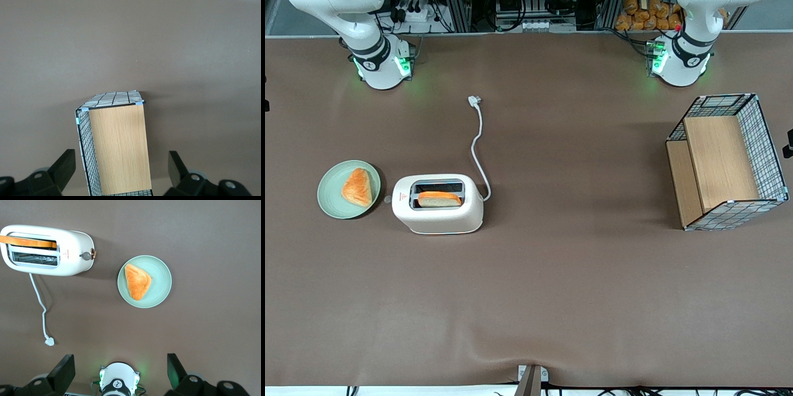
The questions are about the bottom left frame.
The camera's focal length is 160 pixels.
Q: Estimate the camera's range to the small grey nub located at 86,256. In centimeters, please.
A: Estimated at 44.8 centimeters.
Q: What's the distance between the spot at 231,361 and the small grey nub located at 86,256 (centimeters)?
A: Around 74.0 centimeters.
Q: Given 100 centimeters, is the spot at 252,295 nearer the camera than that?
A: yes
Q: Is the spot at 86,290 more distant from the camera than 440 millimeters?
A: yes
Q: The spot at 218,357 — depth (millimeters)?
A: It's 689 millimeters away.
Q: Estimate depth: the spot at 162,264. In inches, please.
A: Maybe 22.3 inches.
